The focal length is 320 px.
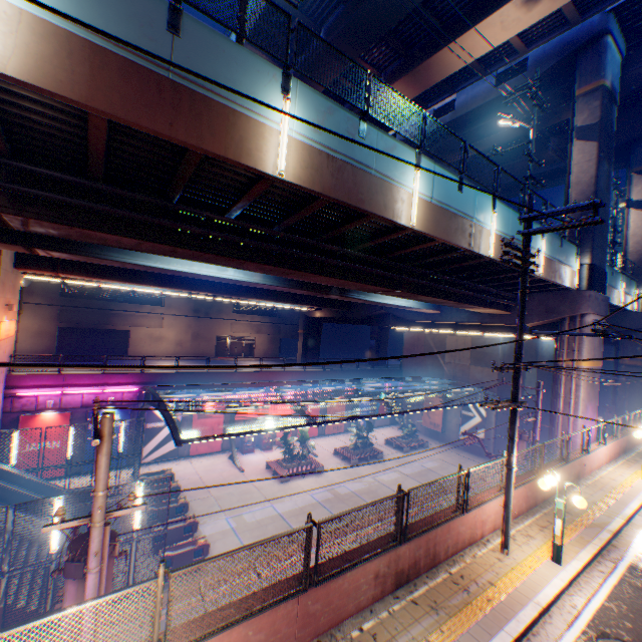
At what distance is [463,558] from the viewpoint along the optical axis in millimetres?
8492

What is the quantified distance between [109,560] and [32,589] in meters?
10.8

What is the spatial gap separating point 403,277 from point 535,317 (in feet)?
37.9

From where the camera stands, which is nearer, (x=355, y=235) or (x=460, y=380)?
(x=355, y=235)

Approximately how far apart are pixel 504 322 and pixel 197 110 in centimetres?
2227

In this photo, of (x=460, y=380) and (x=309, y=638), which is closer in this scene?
(x=309, y=638)

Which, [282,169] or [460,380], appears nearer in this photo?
[282,169]

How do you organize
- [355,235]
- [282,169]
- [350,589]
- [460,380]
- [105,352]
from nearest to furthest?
1. [350,589]
2. [282,169]
3. [355,235]
4. [460,380]
5. [105,352]

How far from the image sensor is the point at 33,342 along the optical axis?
3647cm

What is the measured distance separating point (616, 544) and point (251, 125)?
15.9 m

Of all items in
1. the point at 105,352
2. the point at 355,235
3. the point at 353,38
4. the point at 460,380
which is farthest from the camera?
the point at 105,352

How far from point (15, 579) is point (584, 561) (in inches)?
715

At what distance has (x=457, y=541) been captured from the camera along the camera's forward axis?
865 centimetres

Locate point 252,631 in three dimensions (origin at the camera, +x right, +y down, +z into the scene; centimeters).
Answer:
(-111, 503, 520)

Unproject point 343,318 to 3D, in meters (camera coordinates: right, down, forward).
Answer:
(2.71, -0.30, 38.53)

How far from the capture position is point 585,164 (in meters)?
19.6

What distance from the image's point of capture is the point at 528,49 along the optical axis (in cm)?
2059

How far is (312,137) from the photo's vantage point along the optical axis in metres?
8.27

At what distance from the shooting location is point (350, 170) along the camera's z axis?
9078 millimetres

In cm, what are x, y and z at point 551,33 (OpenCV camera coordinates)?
(1405, -1754, 1959)

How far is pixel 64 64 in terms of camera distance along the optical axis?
17.8ft

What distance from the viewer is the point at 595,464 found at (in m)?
15.4

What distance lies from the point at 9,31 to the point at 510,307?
2488 cm
